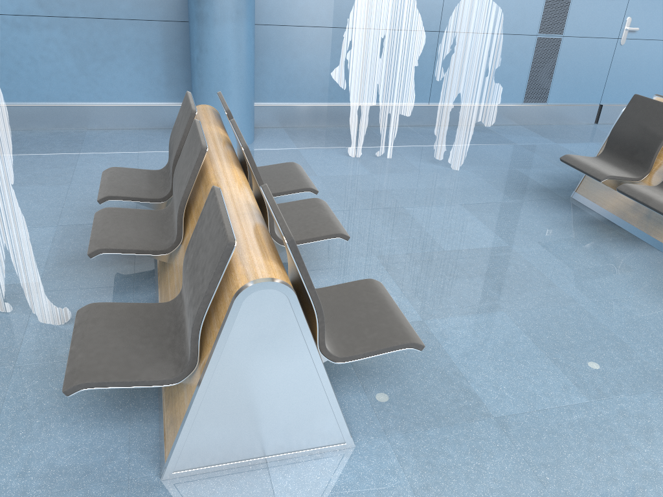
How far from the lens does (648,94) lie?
739 cm

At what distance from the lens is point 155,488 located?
2.02m

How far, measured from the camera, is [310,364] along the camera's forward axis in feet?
6.55

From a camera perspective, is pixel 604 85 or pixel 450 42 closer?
pixel 450 42

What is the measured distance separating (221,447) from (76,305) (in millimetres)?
1370

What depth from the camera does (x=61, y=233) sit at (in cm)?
368

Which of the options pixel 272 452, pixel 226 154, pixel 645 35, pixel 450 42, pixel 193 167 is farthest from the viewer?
pixel 645 35

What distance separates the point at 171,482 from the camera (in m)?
2.05

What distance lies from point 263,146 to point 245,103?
0.45 m

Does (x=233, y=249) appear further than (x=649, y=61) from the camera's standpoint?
No

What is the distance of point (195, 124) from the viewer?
9.60ft

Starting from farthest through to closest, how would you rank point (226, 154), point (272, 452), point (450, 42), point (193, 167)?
point (450, 42)
point (226, 154)
point (193, 167)
point (272, 452)

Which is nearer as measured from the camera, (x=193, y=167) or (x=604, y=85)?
(x=193, y=167)

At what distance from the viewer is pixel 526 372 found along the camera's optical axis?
108 inches

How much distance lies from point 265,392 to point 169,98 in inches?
178

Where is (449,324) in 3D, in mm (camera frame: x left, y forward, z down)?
(-626, 3056, 405)

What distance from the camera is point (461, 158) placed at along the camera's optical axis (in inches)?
208

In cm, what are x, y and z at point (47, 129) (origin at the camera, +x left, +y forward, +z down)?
(276, 558, -116)

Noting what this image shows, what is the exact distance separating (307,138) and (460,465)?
4.26 m

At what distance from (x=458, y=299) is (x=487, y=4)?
2735 mm

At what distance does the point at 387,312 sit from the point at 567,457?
0.91m

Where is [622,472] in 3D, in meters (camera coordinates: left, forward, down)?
(-1.13, 2.23, 0.87)

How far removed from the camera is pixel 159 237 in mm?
2891
